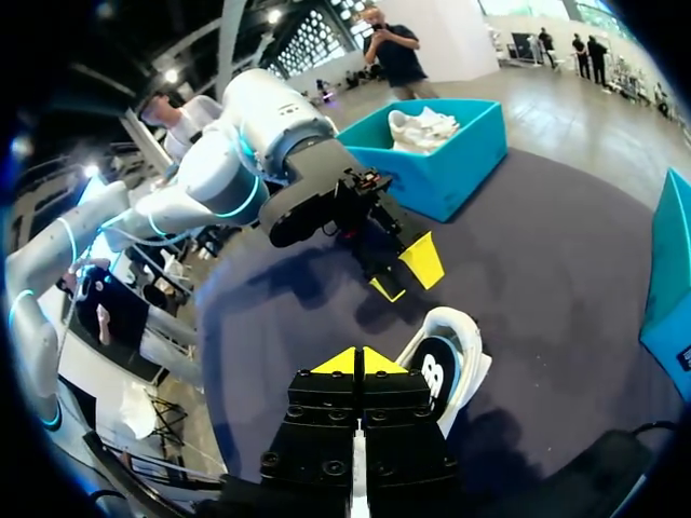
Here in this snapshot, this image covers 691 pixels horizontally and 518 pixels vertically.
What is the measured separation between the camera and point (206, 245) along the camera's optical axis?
2988 mm

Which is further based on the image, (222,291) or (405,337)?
(222,291)

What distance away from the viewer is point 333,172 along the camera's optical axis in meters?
0.196

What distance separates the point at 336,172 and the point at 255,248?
1.815ft

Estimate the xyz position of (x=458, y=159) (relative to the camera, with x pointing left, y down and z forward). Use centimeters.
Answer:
(-16.5, -17.9, 32.9)

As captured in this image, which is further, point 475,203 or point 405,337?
point 475,203

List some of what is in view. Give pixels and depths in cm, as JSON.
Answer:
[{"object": "shoe", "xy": [448, 372], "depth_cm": 16.0}]

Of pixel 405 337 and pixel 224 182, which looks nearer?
pixel 224 182

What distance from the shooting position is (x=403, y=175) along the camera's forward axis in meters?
0.375

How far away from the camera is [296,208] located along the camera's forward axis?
183 mm

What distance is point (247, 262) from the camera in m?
0.628

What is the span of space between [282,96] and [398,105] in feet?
1.700

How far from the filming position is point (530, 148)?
1.481m

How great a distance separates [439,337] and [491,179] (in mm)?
390

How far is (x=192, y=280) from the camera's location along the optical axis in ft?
9.660

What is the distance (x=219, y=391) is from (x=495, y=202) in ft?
2.284

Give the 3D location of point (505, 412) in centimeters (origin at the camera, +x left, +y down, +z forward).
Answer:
(-16.8, 17.1, 18.1)

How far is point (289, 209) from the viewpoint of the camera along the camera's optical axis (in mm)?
181
